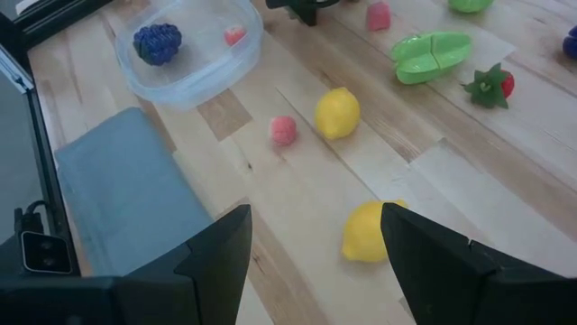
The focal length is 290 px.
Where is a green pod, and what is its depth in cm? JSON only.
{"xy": [427, 53], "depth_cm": 27.9}
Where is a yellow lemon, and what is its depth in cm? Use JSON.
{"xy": [337, 116], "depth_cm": 26.7}
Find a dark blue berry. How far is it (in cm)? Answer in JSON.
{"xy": [157, 41], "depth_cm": 36.6}
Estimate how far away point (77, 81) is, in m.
0.43
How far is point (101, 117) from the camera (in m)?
0.38
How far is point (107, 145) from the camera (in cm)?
33.0
